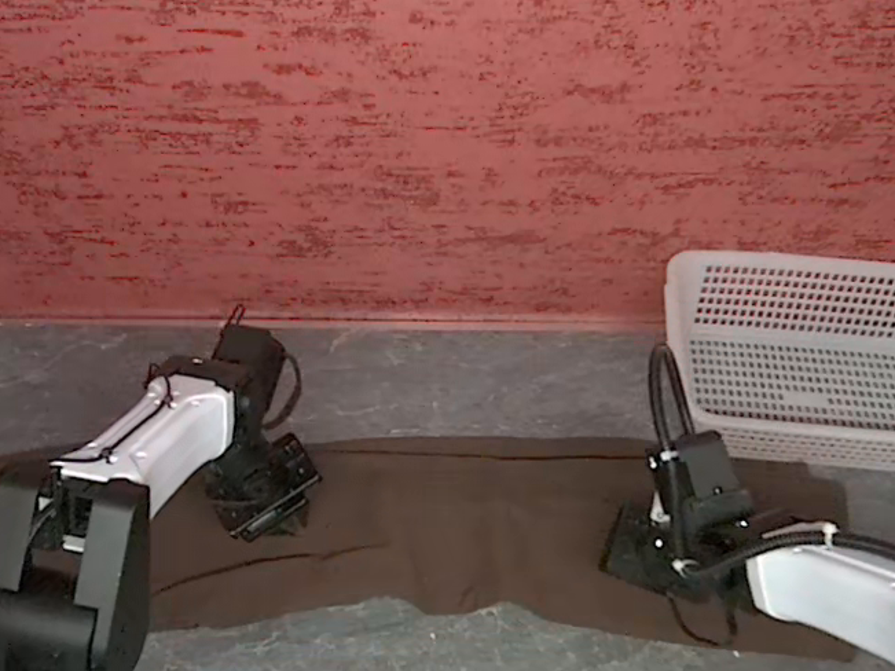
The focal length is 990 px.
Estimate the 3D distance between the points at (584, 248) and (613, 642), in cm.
46.9
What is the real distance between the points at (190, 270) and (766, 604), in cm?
78.7
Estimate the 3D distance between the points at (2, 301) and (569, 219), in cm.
70.8
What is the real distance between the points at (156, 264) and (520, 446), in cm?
48.9
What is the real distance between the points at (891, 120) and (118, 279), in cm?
89.5
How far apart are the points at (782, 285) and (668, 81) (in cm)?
31.6
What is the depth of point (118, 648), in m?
0.598
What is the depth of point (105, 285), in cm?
122.4
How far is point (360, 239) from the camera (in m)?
1.166
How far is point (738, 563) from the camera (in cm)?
71.0
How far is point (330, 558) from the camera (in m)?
0.987
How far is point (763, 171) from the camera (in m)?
1.092
